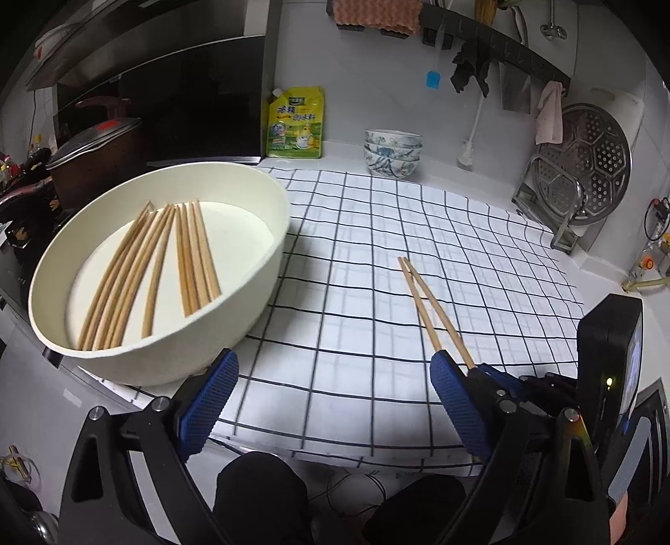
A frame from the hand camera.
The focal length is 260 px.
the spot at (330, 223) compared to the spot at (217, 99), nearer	The spot at (330, 223).
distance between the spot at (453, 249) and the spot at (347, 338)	224 mm.
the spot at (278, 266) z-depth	204 mm.
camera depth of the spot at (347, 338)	221 mm.
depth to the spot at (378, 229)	352 mm.
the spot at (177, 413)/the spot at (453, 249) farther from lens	The spot at (453, 249).
